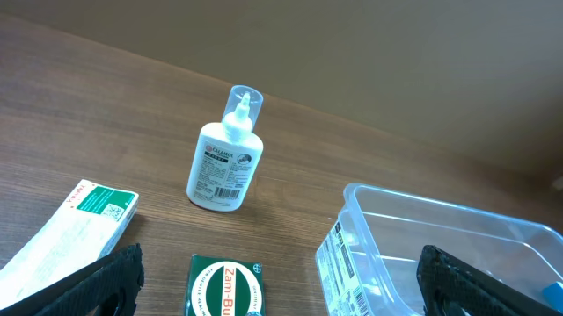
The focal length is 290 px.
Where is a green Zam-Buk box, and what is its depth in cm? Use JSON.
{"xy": [227, 285], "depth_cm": 22.5}
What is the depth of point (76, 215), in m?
0.224
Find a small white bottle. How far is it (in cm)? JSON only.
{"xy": [222, 162], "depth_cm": 27.2}
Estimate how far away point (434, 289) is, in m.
0.086
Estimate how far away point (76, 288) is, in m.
0.067
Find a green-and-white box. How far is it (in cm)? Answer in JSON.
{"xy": [75, 223], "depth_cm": 21.9}
